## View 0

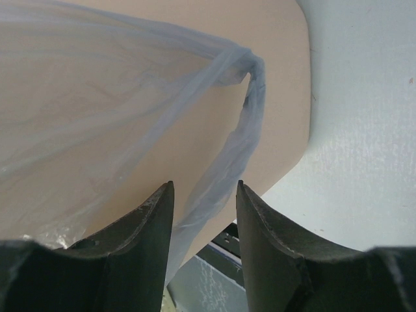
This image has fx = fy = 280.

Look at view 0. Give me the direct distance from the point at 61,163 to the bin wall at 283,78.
roughly 6.5 inches

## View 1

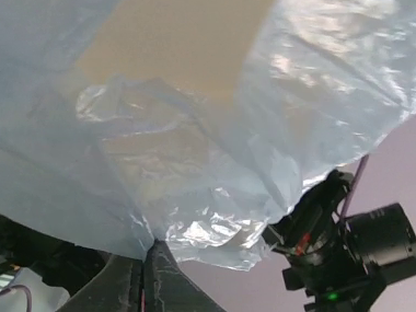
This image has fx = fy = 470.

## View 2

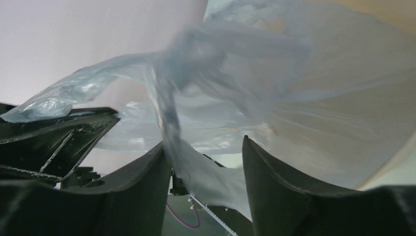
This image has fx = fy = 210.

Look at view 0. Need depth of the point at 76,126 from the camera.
roughly 4.8 inches

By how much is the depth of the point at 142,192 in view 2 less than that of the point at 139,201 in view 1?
1.9 inches

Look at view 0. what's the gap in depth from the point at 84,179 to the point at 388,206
roughly 4.7 inches

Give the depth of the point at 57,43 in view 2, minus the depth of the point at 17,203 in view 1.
19.5 inches

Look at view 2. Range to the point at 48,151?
roughly 7.2 inches

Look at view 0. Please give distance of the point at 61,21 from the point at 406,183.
roughly 10.2 inches

